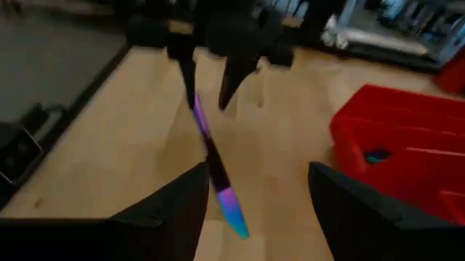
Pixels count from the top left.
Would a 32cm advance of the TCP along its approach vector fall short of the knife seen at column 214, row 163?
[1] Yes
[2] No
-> [2] No
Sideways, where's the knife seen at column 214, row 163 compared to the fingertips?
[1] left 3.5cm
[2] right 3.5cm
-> [1] left 3.5cm
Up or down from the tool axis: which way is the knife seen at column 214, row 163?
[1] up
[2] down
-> [2] down
